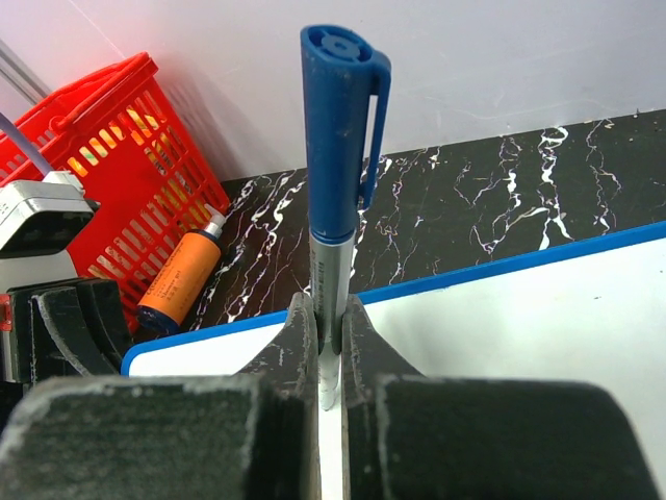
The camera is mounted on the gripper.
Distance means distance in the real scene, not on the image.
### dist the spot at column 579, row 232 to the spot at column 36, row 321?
15.8 inches

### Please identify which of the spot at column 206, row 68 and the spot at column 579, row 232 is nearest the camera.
the spot at column 579, row 232

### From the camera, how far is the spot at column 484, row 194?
16.9 inches

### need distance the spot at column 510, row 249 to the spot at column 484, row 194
3.3 inches

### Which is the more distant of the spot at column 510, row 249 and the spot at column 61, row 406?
the spot at column 510, row 249

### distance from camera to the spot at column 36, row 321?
8.7 inches

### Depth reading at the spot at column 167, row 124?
21.3 inches

